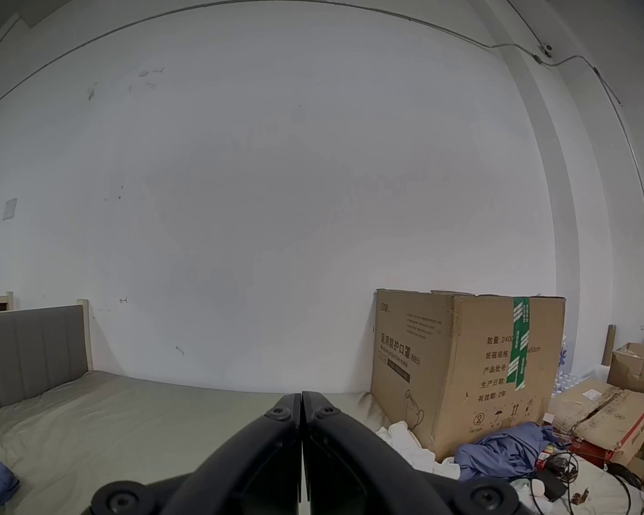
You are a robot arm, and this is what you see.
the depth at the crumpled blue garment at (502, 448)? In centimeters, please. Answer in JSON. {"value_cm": 45.3}
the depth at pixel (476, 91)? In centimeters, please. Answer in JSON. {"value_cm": 139.4}
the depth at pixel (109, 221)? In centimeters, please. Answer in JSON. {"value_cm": 106.1}
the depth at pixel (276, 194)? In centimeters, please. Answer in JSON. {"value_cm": 117.5}
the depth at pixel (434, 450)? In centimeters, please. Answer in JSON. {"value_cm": 53.0}
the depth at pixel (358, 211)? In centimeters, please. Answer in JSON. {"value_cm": 120.9}
